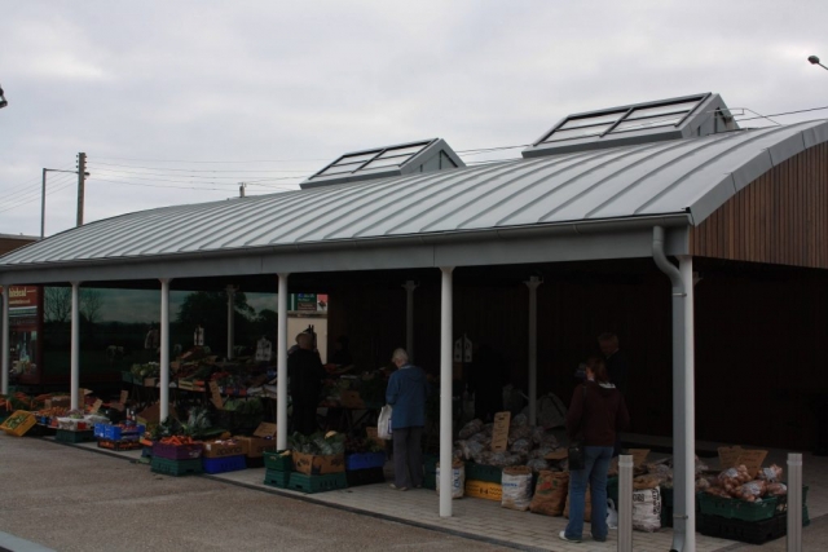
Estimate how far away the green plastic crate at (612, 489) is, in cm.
888.3
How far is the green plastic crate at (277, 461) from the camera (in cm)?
1087.5
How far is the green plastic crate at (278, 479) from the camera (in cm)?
1089.8
